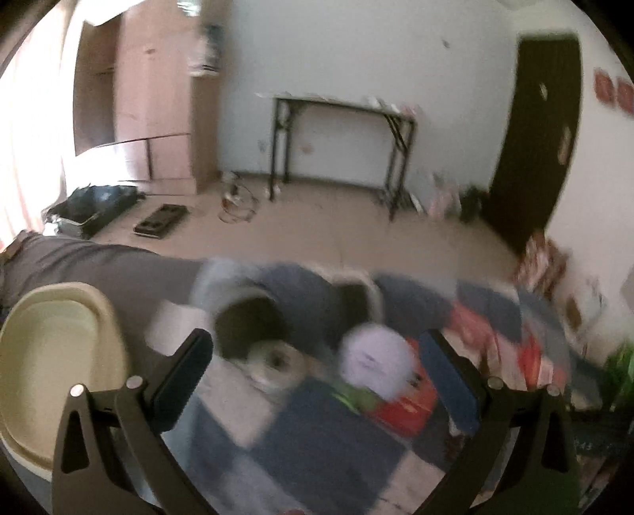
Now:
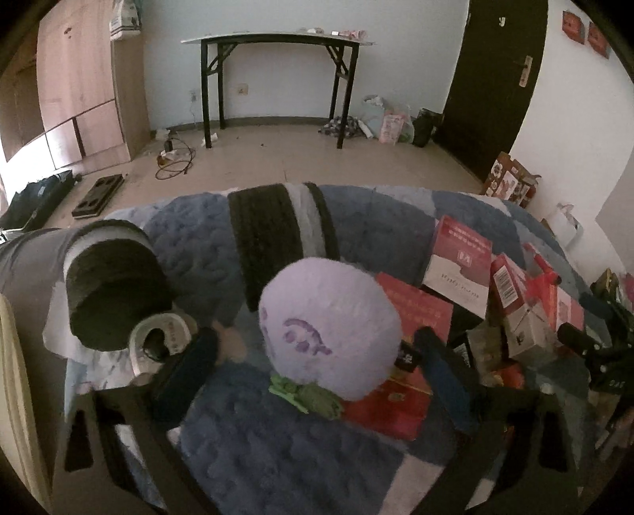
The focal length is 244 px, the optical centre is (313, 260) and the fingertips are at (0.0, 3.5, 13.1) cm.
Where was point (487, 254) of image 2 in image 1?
[486, 332]
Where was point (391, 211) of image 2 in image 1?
[424, 298]
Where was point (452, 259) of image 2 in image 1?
[459, 334]
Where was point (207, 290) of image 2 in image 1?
[301, 332]
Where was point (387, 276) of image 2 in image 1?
[414, 341]
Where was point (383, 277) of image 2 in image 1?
[411, 341]
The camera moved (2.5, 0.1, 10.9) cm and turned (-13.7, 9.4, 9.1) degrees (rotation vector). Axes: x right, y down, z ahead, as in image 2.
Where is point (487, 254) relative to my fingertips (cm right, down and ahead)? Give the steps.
In image 1: (486, 332)
Lens distortion: too large to triangulate
Estimated depth ≈ 18.7 cm
Right of the camera ≈ 16.4 cm
Down from the camera ≈ -0.6 cm
Offset = (right, down, depth) - fingertips = (16.4, -0.6, 18.7) - (0.0, 3.5, 13.1) = (16.4, -4.1, 5.6) cm
Would the fingertips close on that exact spot? no
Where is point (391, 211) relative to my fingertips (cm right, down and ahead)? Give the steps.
In image 1: (424, 298)
Lens distortion: too large to triangulate
Estimated depth ≈ 23.8 cm
Right of the camera ≈ 8.0 cm
Down from the camera ≈ -5.0 cm
Offset = (right, down, depth) - fingertips = (8.0, -5.0, 23.8) - (0.0, 3.5, 13.1) = (8.0, -8.5, 10.7) cm
Would the fingertips close on that exact spot? no
